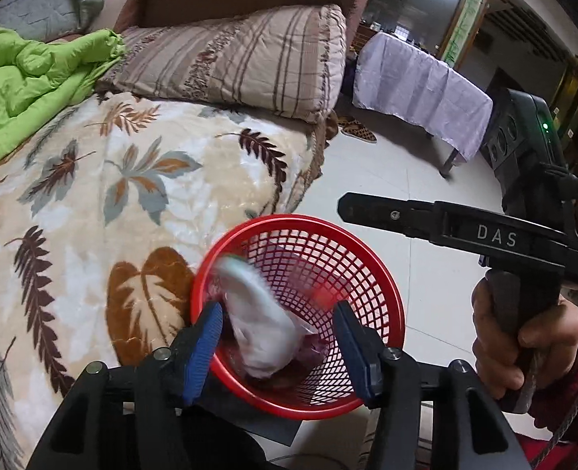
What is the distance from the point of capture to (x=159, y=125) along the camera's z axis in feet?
1.15

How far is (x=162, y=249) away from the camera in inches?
8.63

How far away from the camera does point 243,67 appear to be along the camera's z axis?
1.269ft

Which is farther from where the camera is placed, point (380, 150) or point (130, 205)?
point (380, 150)

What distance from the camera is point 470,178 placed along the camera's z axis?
5.980 ft

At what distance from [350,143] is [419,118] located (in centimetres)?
62.6

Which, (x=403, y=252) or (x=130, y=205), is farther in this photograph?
(x=403, y=252)

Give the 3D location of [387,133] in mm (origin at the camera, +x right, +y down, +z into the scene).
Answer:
(804, -823, 1755)

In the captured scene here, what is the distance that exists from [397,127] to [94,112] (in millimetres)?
2249

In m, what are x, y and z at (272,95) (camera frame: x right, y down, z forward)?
(-0.027, -0.251, 0.389)

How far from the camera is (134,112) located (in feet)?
1.18

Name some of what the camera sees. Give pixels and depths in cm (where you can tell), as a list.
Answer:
- white glove (260, 335)
- red mesh basket (383, 295)
- lilac-covered table (419, 80): 124.1 cm
- striped pillow (239, 56): 39.1 cm

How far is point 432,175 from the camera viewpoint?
153.3cm

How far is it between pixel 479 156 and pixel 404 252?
2805 millimetres

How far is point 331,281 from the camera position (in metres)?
0.31

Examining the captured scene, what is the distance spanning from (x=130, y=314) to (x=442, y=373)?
22.1cm

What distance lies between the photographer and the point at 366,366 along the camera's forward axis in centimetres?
7.2

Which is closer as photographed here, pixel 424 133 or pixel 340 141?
pixel 340 141
